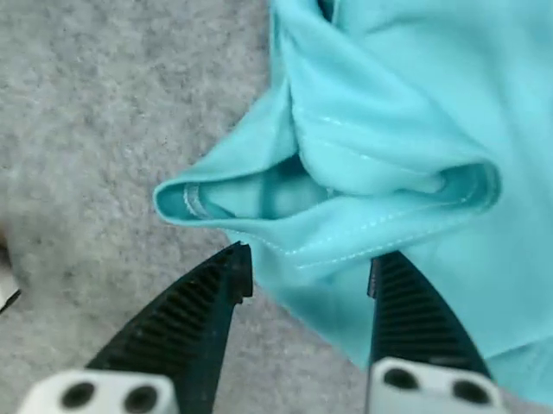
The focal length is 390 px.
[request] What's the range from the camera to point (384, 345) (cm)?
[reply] 8.6 cm
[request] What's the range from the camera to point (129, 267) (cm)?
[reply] 17.0 cm
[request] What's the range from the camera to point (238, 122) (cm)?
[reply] 13.1 cm
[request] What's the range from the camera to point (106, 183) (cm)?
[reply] 15.1 cm
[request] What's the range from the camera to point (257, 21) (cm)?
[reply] 11.7 cm
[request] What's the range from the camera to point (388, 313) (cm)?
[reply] 9.6 cm
